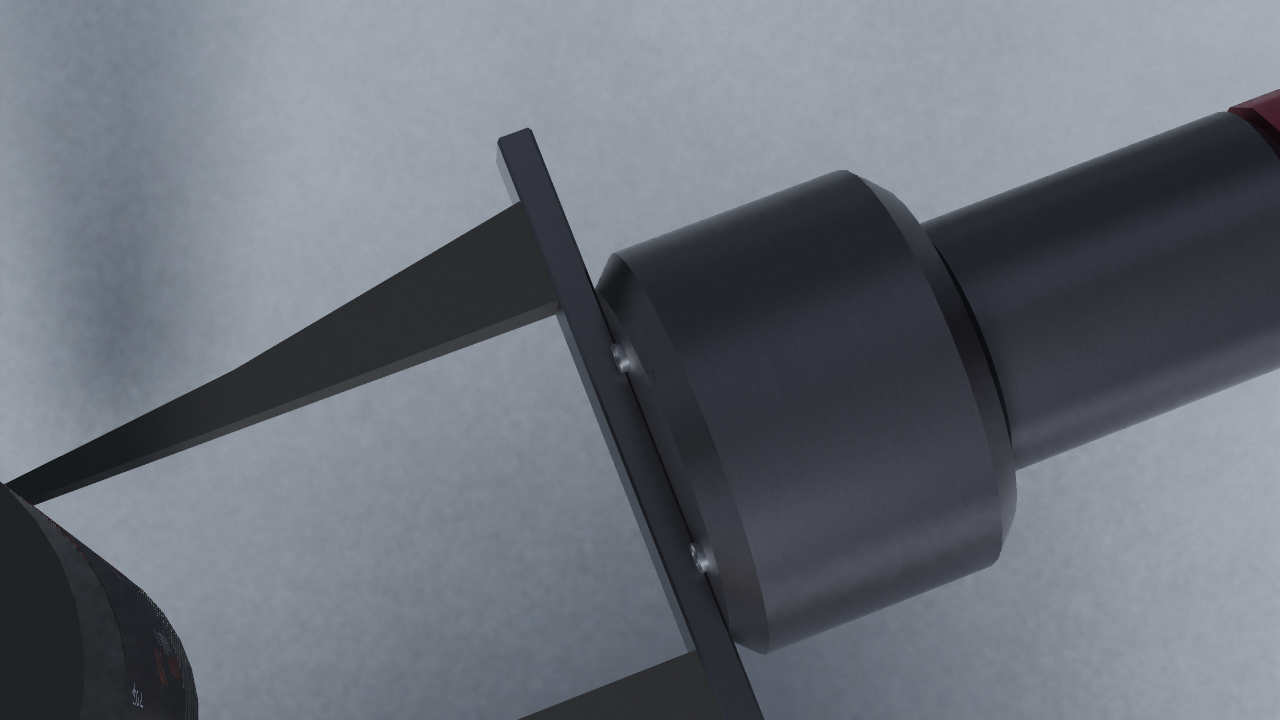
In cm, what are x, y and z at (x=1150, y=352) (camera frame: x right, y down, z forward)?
(8.1, -0.1, 42.1)

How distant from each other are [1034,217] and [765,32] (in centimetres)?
19.7

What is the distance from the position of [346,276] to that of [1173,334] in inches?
9.43

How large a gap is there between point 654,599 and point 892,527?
0.650ft

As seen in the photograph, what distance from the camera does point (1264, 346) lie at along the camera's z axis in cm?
42.8

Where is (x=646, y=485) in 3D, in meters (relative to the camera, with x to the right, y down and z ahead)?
(0.001, 0.020, 0.422)

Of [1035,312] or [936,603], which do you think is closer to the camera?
[1035,312]

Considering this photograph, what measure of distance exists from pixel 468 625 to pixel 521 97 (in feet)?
0.397

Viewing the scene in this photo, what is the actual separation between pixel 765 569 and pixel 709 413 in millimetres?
26

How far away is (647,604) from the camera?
0.598m

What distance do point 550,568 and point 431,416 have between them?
4.4 cm

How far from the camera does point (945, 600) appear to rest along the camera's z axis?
598mm

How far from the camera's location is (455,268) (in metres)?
0.427

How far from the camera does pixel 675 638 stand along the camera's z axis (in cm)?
59.7

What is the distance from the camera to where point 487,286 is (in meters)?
0.427

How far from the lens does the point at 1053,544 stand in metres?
0.599

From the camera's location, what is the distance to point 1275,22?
61.1cm

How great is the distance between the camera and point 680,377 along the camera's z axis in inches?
15.71

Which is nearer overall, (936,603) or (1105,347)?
(1105,347)

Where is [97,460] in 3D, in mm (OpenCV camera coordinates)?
(-86, 16, 420)
